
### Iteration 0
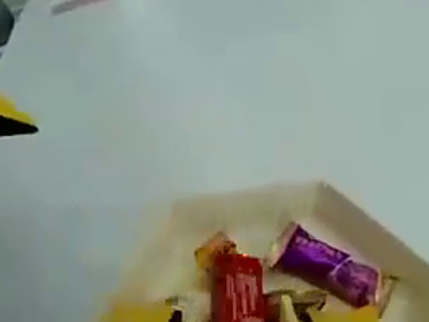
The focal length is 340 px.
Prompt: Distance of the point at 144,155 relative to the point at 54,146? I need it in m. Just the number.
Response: 0.105

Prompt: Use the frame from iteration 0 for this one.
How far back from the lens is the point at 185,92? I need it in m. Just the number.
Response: 0.386

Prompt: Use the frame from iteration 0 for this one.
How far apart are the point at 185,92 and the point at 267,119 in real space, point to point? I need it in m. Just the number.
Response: 0.102


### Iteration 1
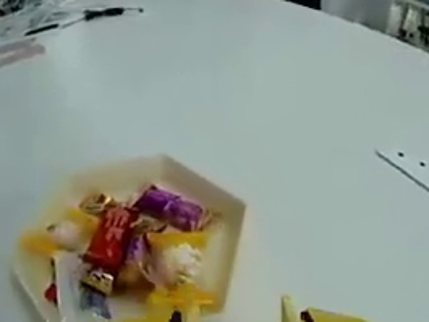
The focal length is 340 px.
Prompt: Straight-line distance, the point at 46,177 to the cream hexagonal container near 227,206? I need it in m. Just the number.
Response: 0.237


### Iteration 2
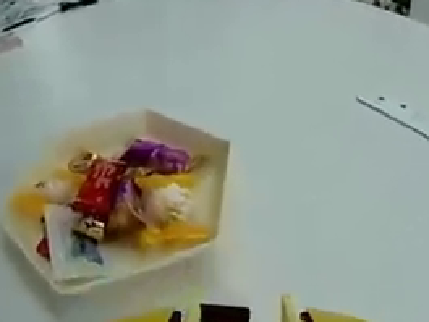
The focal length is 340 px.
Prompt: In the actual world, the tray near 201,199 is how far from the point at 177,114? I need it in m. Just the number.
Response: 0.164

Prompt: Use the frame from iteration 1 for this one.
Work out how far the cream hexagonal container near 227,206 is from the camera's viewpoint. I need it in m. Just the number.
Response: 0.322


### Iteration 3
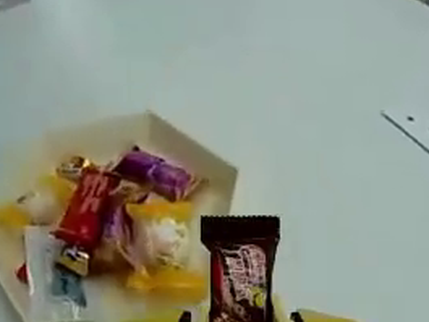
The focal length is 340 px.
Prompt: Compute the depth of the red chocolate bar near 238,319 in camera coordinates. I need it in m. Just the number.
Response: 0.127

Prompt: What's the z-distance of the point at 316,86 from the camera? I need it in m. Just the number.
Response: 0.426

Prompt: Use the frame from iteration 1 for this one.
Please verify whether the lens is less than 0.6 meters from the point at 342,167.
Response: yes

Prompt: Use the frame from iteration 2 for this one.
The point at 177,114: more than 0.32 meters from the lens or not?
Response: yes

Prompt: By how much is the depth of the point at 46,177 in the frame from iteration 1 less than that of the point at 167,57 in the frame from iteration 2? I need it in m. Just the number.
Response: 0.190

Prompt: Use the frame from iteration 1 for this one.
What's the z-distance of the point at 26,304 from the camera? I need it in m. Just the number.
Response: 0.254

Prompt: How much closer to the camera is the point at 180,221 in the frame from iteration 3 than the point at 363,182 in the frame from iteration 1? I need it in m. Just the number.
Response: 0.130

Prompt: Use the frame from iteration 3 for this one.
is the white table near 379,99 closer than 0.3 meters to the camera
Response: no

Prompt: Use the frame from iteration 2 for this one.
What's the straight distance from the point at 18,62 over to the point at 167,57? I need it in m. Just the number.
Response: 0.371

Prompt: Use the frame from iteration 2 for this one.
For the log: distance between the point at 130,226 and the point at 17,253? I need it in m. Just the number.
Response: 0.117

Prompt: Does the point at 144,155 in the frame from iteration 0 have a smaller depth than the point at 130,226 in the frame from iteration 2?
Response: no

